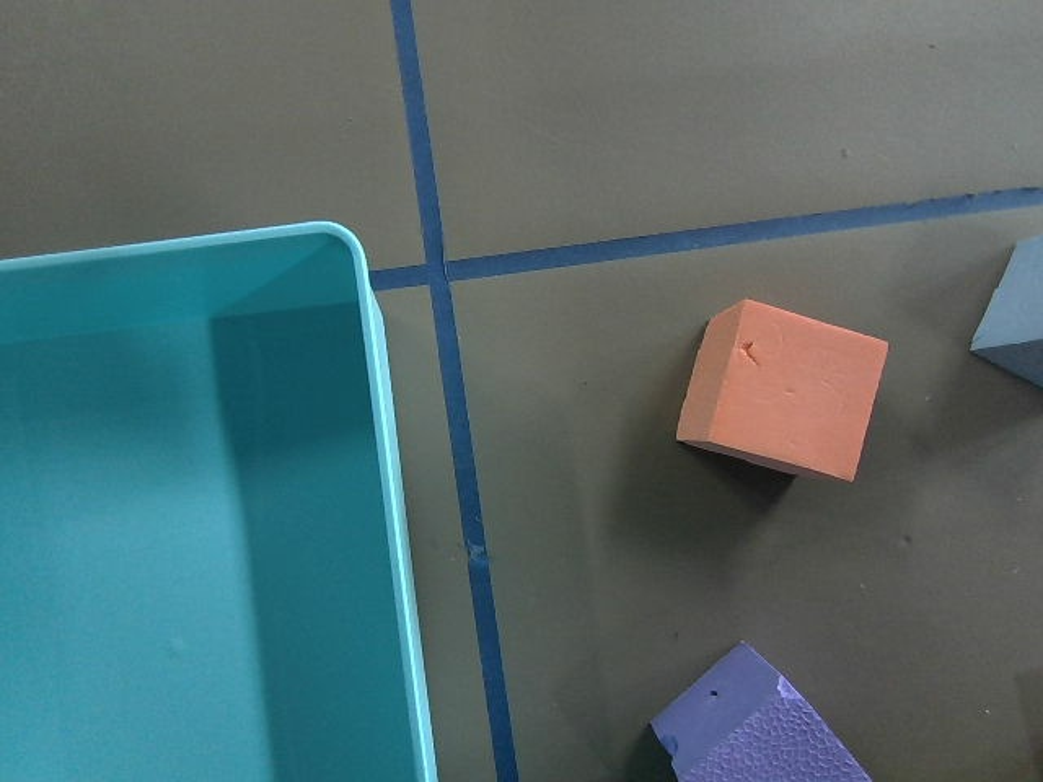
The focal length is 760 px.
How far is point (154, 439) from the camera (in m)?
0.355
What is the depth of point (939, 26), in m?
0.379
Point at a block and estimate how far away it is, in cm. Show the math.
Location: (784, 383)
Edge pixels: (694, 365), (870, 415)
Span in the image = sqrt((870 - 694)^2 + (415 - 365)^2) = 183 px
Actual span: about 7.9 cm
Distance from the camera = focal length * actual span / span in the image = 760 * 7.9 / 183 = 32.8 cm
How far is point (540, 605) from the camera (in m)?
0.361
